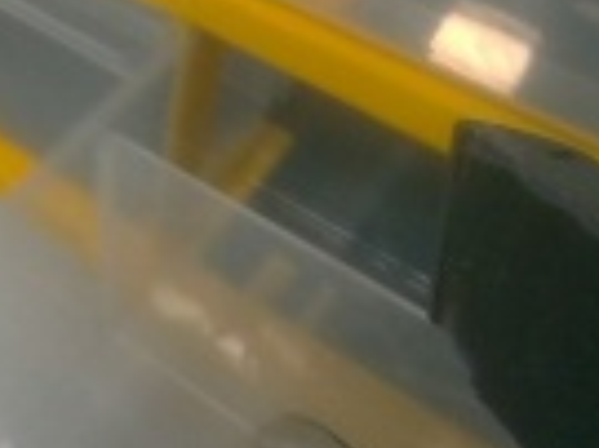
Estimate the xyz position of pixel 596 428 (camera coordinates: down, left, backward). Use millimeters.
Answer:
(16, -23, -88)

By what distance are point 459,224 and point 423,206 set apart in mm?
105

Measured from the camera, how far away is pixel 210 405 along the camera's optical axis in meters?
0.262

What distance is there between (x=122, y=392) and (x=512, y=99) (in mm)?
135

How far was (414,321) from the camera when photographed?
0.181 m

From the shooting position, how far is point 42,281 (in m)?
0.199

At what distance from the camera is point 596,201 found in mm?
92

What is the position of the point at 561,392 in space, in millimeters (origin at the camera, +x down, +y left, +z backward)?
(14, -21, -93)

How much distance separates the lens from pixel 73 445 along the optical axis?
0.251 metres

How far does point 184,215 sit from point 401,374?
0.050 metres

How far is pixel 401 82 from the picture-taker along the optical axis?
0.184m

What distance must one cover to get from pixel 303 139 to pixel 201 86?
25 mm

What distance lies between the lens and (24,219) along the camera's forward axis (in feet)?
0.579

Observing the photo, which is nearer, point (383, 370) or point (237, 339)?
point (383, 370)

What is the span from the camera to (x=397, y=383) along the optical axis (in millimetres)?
202

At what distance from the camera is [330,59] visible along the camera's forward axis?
0.616ft

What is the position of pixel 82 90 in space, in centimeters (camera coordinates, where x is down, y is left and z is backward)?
(-3.4, 5.6, -24.6)

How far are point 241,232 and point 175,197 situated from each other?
0.048ft
